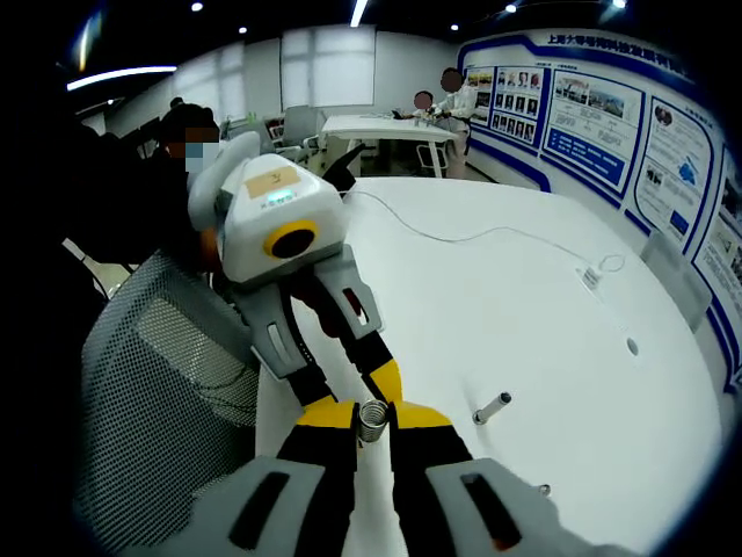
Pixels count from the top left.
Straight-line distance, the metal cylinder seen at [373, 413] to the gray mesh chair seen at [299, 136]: 284.9 centimeters.
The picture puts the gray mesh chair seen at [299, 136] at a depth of 223.3 centimeters.
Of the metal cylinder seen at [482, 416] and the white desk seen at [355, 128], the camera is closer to the metal cylinder.
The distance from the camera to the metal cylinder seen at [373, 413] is 11.8 centimeters.
